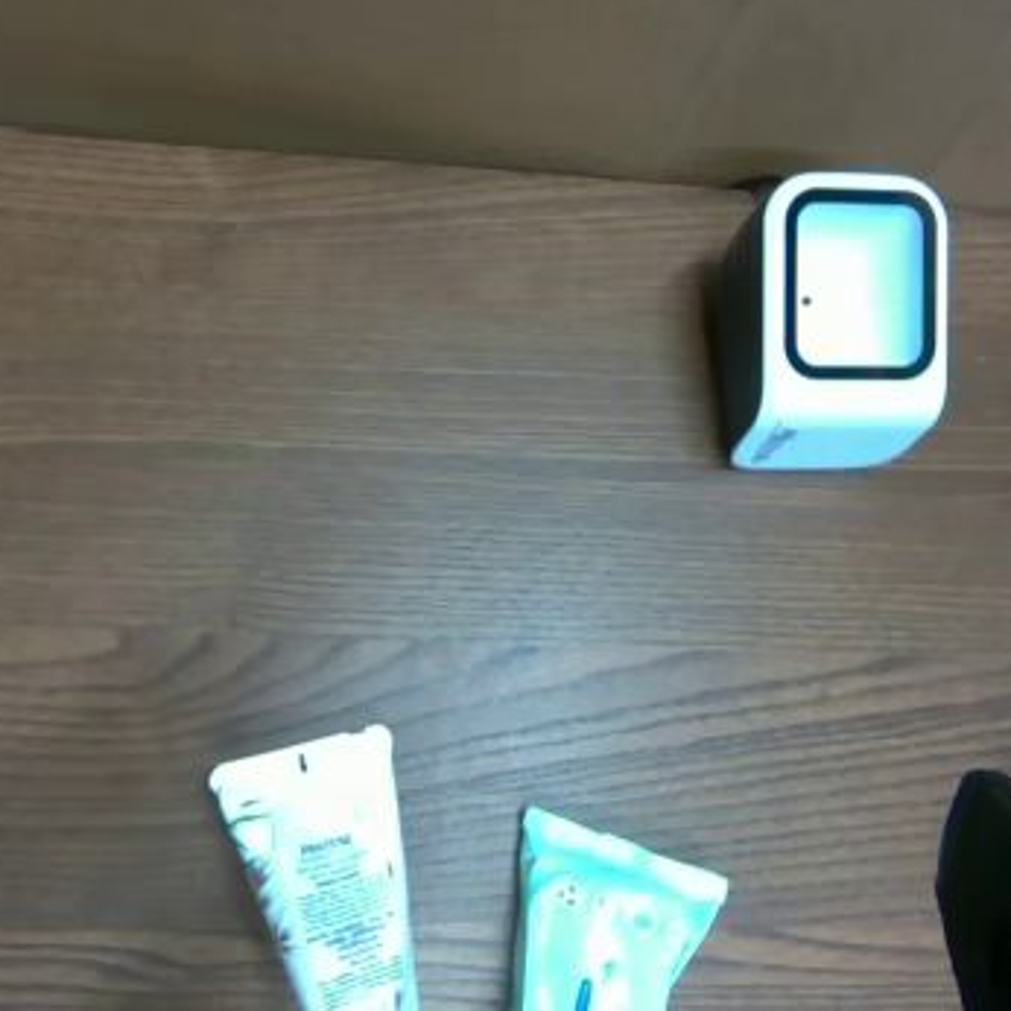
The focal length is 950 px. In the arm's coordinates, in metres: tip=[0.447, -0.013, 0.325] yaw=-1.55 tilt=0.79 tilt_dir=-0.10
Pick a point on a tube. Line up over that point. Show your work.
Tube: at (311, 793)
Spot straight below the gripper: (325, 811)
Offset right in the picture ≈ -0.007 m
Offset up in the picture ≈ 0.007 m
Picture right, in the arm's axes = (cos(yaw), sin(yaw)) = (cos(-1.55), sin(-1.55)) = (0.021, -1.000)
Picture up, in the arm's axes = (-sin(yaw), cos(yaw)) = (1.000, 0.021)
Move = offset right × picture right + offset up × picture up = -0.007 × (0.021, -1.000) + 0.007 × (1.000, 0.021) = (0.007, 0.007) m
Goal = tip + move = (0.447, -0.013) + (0.007, 0.007) = (0.454, -0.006) m
Distance to move = √(0.007² + 0.007²) = 0.010 m
Lined up already (within 0.02 m)? 0.010 < 0.02, so yes
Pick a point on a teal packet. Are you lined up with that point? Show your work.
Teal packet: at (620, 907)
Spot straight below the gripper: (325, 811)
Offset right in the picture ≈ 0.122 m
Offset up in the picture ≈ -0.037 m
Picture right, in the arm's axes = (cos(yaw), sin(yaw)) = (cos(-1.55), sin(-1.55)) = (0.021, -1.000)
Picture up, in the arm's axes = (-sin(yaw), cos(yaw)) = (1.000, 0.021)
Move = offset right × picture right + offset up × picture up = 0.122 × (0.021, -1.000) + (-0.037) × (1.000, 0.021) = (-0.034, -0.123) m
Goal = tip + move = (0.447, -0.013) + (-0.034, -0.123) = (0.413, -0.136) m
Distance to move = √((-0.034)² + (-0.123)²) = 0.128 m
Lined up (within 0.02 m)? 0.128 ≥ 0.02, so no
